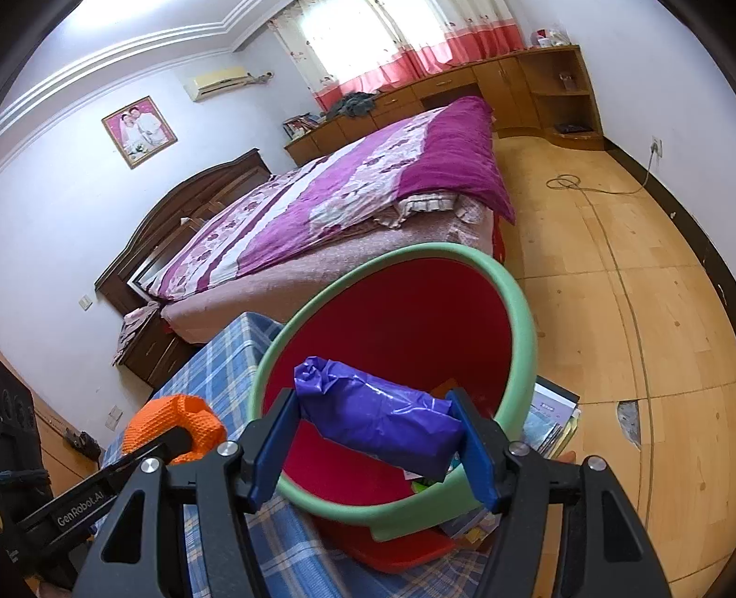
Which object lies further away from the lens, point (364,280) or point (201,250)?
[1] point (364,280) [2] point (201,250)
[2] point (201,250)
How far does point (171,165) lie from the point of view of this shot?
[1] 1.9 metres [2] 0.5 metres [3] 0.9 metres [4] 3.8 metres
[1] 1.9 metres
Which is nearer to the camera, would you say: point (333,383) or point (309,101)?
[1] point (309,101) [2] point (333,383)
[2] point (333,383)
Is point (286,182) more than 5 metres from where the picture was taken?
[1] Yes [2] No
[2] No
